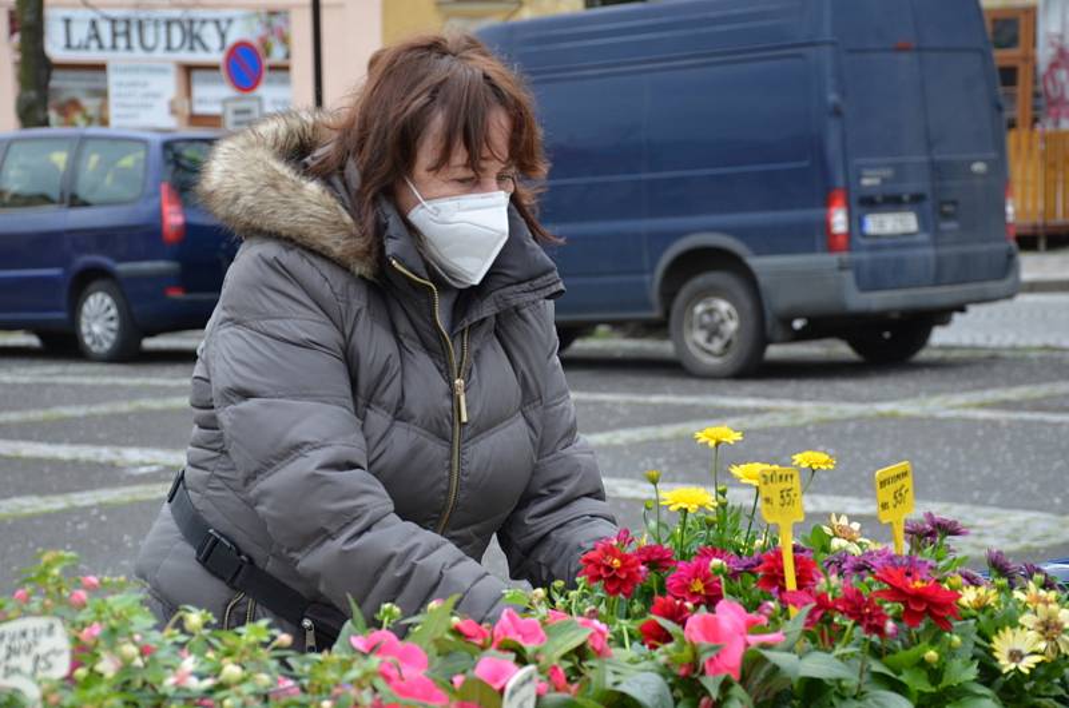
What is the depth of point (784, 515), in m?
3.892
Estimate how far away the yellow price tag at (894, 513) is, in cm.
422.6
